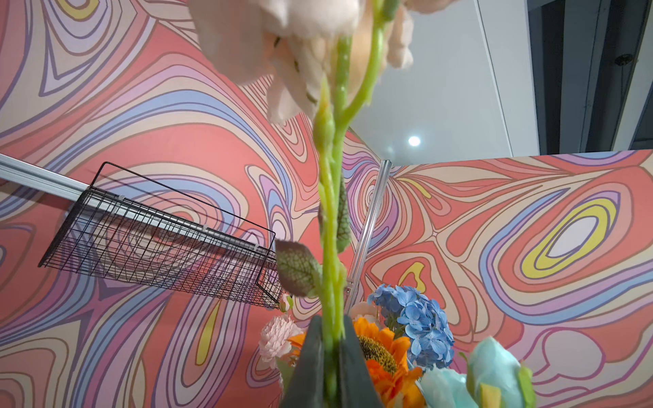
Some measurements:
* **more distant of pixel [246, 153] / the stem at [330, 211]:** Pixel [246, 153].
